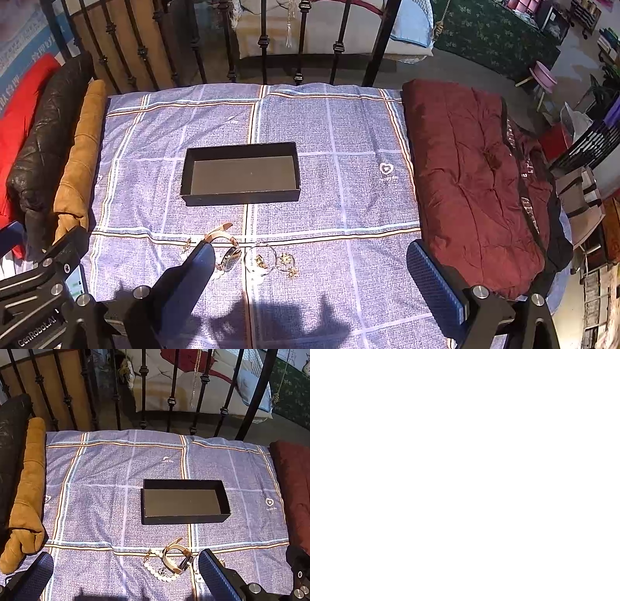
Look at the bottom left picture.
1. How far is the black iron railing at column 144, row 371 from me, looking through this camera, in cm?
about 59.2 cm
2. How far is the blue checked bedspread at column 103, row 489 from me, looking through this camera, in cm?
about 42.7 cm
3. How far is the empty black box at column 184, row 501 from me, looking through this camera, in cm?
about 43.6 cm
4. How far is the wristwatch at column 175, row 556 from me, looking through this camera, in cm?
about 35.0 cm
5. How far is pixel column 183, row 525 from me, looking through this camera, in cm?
about 40.1 cm
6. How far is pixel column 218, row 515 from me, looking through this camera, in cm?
about 37.9 cm
